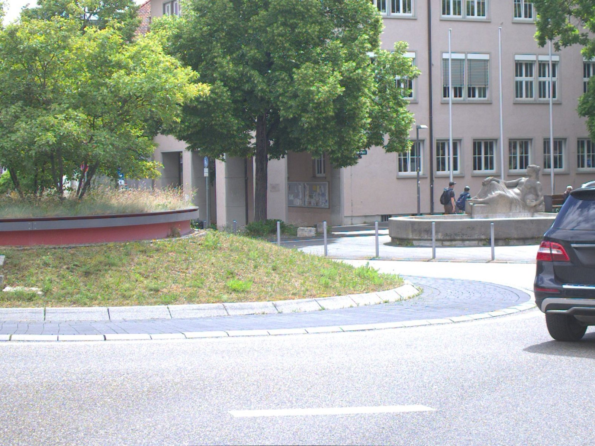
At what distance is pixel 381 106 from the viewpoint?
4718 cm

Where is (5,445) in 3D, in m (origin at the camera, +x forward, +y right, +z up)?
(7.72, -1.78, -1.34)

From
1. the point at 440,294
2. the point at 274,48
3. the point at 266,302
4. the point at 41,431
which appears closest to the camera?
the point at 41,431

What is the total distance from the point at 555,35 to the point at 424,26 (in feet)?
22.1

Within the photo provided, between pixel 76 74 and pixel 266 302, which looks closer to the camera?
pixel 266 302

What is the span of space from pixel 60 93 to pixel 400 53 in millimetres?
28494

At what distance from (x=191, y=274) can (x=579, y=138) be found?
143 feet

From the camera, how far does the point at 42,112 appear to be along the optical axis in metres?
18.6

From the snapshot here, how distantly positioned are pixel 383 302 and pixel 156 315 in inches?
150

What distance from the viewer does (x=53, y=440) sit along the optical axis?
26.1ft

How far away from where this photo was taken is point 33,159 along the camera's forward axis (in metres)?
18.5

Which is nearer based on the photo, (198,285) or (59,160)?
(198,285)

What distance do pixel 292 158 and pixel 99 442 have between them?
147 ft

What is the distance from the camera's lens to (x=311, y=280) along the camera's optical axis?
18.9m

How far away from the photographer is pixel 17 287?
16.6 meters

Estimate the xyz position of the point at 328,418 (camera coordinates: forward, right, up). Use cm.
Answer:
(887, 22, -135)

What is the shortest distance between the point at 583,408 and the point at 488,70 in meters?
48.0

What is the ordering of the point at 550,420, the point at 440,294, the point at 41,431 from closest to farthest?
the point at 41,431
the point at 550,420
the point at 440,294

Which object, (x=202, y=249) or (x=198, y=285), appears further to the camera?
(x=202, y=249)

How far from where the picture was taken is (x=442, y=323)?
53.6ft

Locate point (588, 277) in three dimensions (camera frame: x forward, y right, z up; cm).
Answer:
(1287, 293, -54)

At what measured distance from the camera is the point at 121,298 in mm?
16508

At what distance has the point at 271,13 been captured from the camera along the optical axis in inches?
1671
